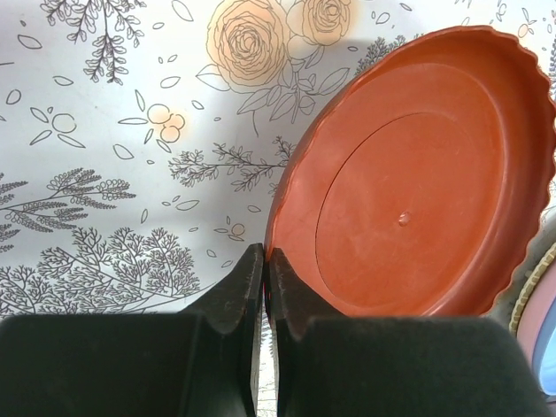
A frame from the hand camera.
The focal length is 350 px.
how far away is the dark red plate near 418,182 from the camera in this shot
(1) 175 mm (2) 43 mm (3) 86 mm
(1)
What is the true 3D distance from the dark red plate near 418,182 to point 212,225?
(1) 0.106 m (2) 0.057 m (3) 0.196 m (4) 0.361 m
(1)
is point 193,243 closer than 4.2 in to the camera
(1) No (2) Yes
(1)
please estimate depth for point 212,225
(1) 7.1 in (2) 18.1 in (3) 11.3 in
(1)
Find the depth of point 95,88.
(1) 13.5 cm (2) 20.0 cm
(1)
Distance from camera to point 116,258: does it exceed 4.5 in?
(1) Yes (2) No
(1)
